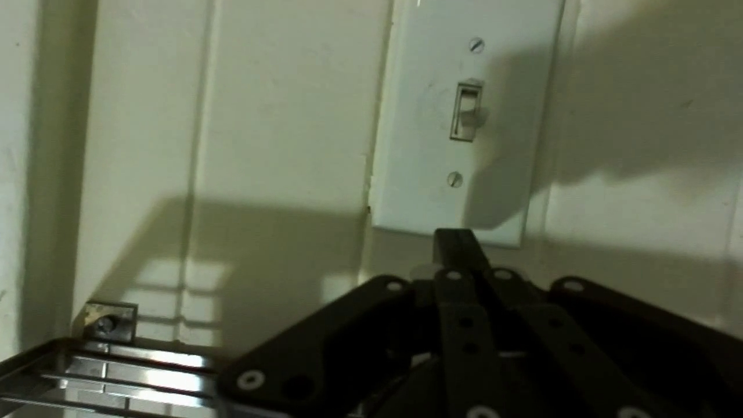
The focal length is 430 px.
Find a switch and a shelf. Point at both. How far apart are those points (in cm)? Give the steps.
Switch: at (466, 113), depth ~ 19.3 cm
Shelf: at (168, 378), depth ~ 20.2 cm
Offset in the image plane ~ 18.6 cm
Depth offset = 20.2 - 19.3 = 0.9 cm
Distance = sqrt(offset in the image plane**2 + depth offset**2) = sqrt(18.6**2 + 0.9**2) = 18.6 cm
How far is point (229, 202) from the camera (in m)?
0.20
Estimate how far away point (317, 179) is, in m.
0.20
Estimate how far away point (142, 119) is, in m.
0.20
